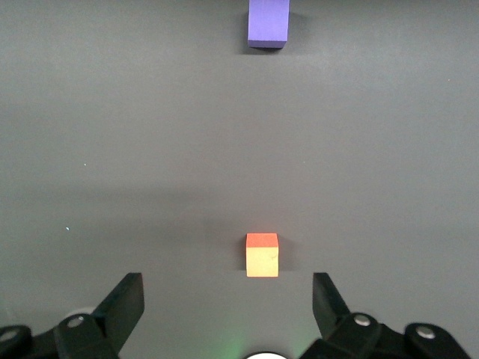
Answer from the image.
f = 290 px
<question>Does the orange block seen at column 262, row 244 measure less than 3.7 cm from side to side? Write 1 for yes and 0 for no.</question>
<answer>0</answer>
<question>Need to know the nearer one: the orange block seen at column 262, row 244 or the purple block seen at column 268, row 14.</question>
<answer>The purple block.</answer>
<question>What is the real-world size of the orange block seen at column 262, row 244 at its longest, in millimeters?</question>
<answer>Approximately 82 mm.</answer>
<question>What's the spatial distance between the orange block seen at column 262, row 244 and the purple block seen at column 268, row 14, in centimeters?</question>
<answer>Approximately 39.0 cm.</answer>
